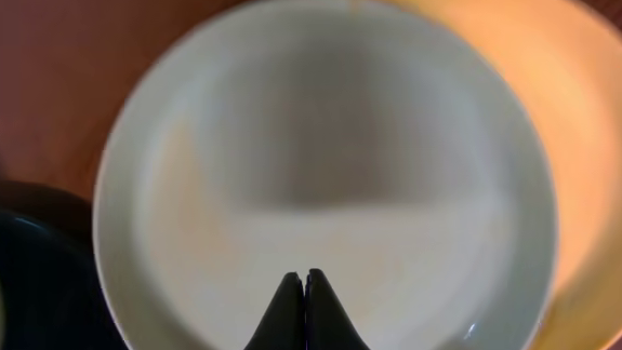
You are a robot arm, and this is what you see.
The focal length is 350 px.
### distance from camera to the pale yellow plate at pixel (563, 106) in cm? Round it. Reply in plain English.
The image puts the pale yellow plate at pixel (563, 106) at a depth of 15 centimetres.

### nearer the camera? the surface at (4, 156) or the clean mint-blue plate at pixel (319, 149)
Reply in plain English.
Measured from the camera, the closer of the surface at (4, 156) and the clean mint-blue plate at pixel (319, 149) is the clean mint-blue plate at pixel (319, 149).

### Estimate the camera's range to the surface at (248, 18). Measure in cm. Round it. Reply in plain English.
Looking through the camera, the surface at (248, 18) is about 16 centimetres away.

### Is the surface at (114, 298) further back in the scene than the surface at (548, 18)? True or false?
true

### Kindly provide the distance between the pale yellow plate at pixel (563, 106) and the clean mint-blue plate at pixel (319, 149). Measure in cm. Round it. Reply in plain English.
A string stretched from the pale yellow plate at pixel (563, 106) to the clean mint-blue plate at pixel (319, 149) would measure 11 centimetres.

